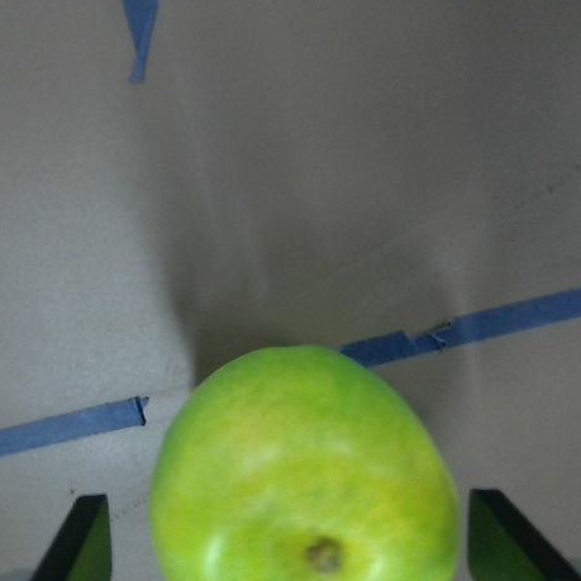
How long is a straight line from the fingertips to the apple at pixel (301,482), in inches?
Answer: 1.2
